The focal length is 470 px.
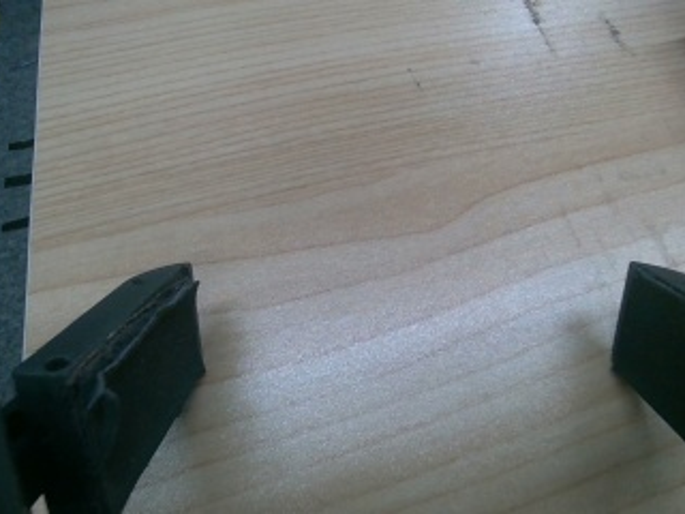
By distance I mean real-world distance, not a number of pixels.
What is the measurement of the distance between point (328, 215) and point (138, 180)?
0.168 feet

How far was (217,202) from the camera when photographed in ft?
0.388

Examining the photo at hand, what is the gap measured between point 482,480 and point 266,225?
0.073 meters

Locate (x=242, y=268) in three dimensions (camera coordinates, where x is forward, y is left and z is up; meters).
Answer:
(0.110, 0.023, -0.003)

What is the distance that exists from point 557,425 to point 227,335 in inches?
2.83

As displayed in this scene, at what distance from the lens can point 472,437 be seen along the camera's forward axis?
93mm

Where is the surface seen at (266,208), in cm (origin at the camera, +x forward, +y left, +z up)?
(11.7, 1.9, 1.2)

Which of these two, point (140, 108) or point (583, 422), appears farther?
point (140, 108)

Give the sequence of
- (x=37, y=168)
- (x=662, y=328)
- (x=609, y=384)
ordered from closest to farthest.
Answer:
(x=662, y=328), (x=609, y=384), (x=37, y=168)

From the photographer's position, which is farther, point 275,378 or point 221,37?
point 221,37

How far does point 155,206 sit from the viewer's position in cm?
11.9

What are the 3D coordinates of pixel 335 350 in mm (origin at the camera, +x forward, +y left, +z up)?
(101, 2, -20)

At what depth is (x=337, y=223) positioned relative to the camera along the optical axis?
114 millimetres

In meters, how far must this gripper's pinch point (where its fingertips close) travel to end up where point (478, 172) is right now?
0.037

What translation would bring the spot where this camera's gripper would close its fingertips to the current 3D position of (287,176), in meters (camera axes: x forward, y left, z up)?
(0.007, 0.027, 0.028)

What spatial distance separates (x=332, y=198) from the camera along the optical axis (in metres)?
0.117

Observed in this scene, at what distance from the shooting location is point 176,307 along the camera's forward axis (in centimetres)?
7.8

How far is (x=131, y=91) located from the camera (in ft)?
0.443

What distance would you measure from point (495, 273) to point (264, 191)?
0.198ft

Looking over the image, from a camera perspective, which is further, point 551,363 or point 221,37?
point 221,37

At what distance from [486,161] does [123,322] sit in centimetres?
9.3

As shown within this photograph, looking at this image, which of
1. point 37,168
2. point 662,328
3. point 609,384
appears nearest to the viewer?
point 662,328

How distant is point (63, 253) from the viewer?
0.374 feet

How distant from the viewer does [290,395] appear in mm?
98

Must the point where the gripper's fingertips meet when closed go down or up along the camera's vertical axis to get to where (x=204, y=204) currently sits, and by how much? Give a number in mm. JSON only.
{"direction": "up", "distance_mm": 21}

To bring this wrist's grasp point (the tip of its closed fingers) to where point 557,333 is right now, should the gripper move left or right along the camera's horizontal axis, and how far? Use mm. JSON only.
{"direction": "right", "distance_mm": 34}
